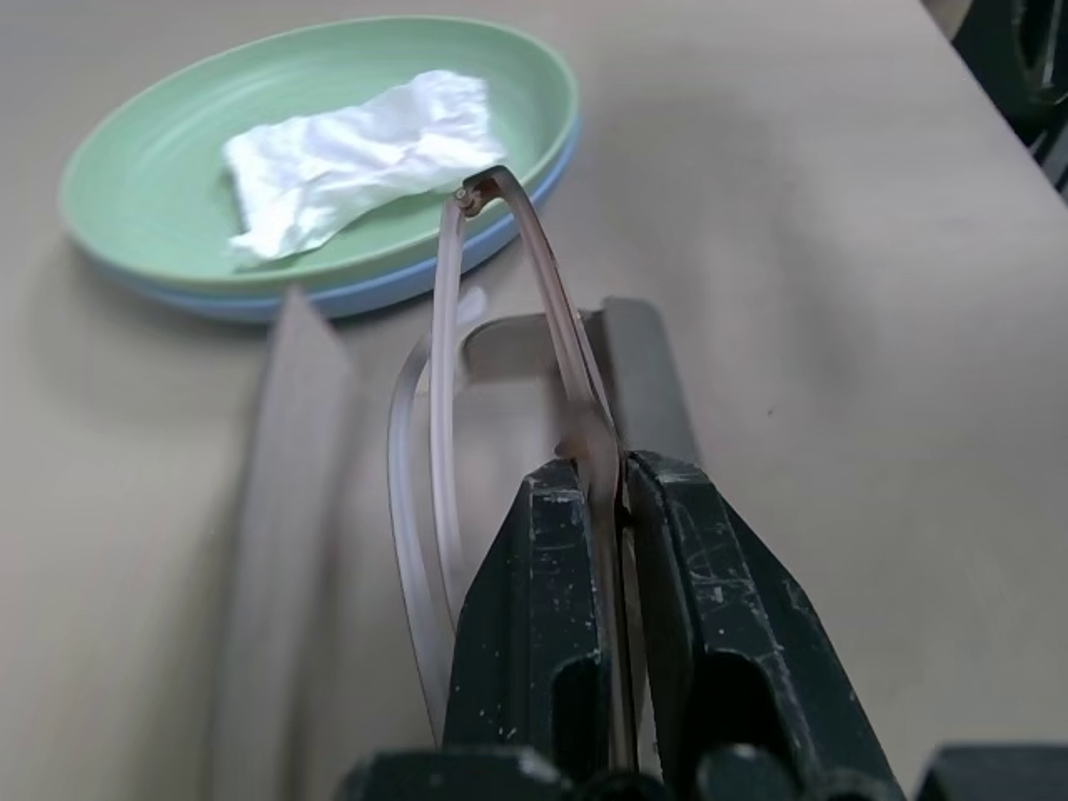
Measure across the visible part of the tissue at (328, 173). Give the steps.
Physical size: about 9.0 cm
Endpoints: (239, 202), (487, 123)
Size in the image = sqrt((487 - 239)^2 + (202 - 123)^2) = 260 px
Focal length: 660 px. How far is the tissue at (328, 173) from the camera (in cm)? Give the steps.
Depth = focal length * physical size / size in the image = 660 * 9.0 / 260 = 22.8 cm
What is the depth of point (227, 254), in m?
0.225
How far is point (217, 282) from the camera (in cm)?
18.4
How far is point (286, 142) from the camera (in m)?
0.243
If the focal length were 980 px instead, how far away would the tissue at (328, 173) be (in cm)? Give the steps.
Depth = focal length * physical size / size in the image = 980 * 9.0 / 260 = 33.9 cm
